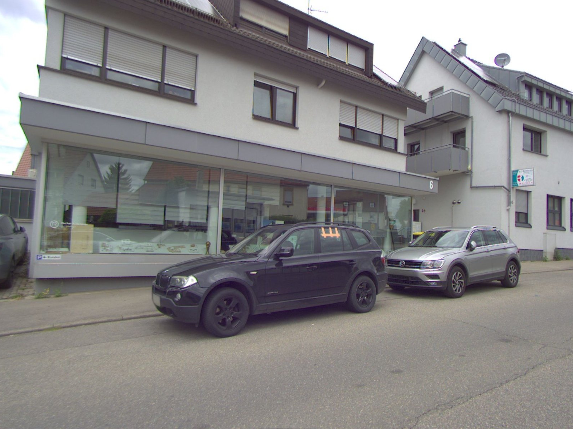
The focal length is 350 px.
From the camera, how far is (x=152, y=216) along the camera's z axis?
9417 mm

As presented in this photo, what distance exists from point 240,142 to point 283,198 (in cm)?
1110

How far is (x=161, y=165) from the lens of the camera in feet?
31.2

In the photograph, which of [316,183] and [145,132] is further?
[316,183]

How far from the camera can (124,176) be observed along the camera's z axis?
29.8 ft

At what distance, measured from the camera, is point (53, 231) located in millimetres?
9323

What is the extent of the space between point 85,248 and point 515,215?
1912cm

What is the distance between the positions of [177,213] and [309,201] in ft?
38.0

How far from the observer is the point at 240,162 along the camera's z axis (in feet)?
32.2

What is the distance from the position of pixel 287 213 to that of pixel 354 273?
1361 centimetres

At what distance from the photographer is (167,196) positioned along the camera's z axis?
9.58m

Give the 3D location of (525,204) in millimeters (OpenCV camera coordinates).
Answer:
(12363, -486, 18306)

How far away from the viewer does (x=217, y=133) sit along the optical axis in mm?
10428

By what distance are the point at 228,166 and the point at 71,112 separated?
3.98 metres

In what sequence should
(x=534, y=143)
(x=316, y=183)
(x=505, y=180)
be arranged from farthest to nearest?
(x=534, y=143) → (x=505, y=180) → (x=316, y=183)

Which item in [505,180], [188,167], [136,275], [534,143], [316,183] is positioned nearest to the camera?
[136,275]

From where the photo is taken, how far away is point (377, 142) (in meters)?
14.2

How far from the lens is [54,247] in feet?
25.9

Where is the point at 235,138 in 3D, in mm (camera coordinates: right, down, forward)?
(-1313, -1898, 9145)

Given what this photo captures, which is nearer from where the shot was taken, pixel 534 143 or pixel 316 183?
pixel 316 183

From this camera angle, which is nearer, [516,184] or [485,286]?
[485,286]

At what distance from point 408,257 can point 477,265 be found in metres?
1.95

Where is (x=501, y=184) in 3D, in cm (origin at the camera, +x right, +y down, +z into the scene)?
(1039, -141, 1707)
